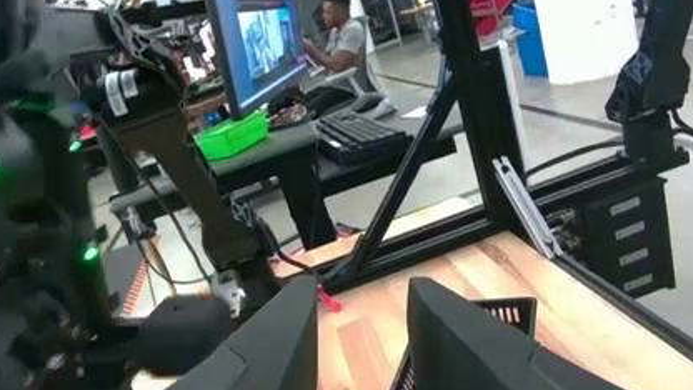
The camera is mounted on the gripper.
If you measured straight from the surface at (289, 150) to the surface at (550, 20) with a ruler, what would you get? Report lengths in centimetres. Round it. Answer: I get 386 cm.
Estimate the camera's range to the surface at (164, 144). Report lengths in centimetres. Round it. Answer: 53 cm, roughly.
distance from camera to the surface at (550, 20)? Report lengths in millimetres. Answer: It's 4342 mm away.
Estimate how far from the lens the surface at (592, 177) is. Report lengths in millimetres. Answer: It's roughly 821 mm from the lens.
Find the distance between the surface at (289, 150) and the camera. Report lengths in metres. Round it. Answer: Approximately 1.12 m.
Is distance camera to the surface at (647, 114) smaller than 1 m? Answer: Yes.
